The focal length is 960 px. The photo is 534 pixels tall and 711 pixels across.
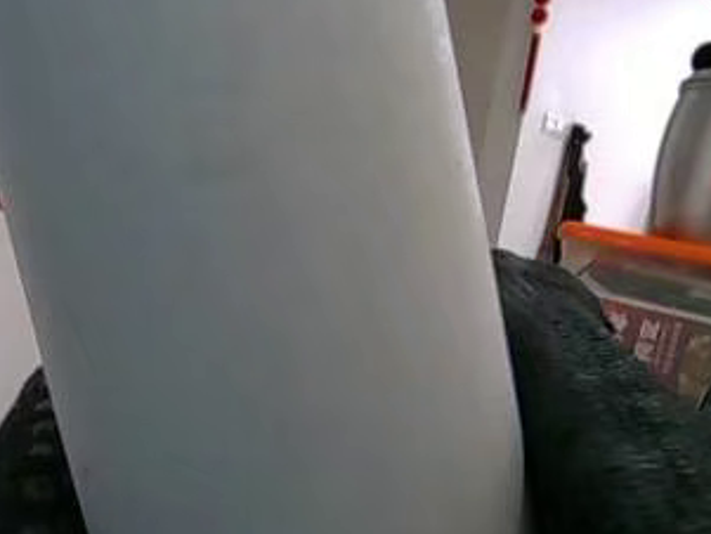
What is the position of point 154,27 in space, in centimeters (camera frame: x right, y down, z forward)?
(-1.2, -1.5, 5.8)

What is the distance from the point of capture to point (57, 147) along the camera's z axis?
0.060 metres

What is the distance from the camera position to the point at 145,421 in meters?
0.060

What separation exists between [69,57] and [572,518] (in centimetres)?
4.4

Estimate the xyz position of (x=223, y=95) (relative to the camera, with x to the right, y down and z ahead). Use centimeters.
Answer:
(-0.8, -1.0, 5.9)

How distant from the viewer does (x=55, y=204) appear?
6.1 cm

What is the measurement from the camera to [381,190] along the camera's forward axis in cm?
6.2

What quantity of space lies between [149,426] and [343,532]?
1.4 centimetres

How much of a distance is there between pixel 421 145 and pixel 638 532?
0.028 meters

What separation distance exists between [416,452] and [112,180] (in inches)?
1.03

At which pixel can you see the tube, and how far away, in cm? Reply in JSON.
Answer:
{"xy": [246, 291], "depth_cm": 5.9}

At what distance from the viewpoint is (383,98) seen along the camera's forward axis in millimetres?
63

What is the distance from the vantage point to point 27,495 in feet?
0.207

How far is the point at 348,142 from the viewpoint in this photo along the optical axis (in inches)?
2.42

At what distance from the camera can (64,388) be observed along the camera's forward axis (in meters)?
0.063
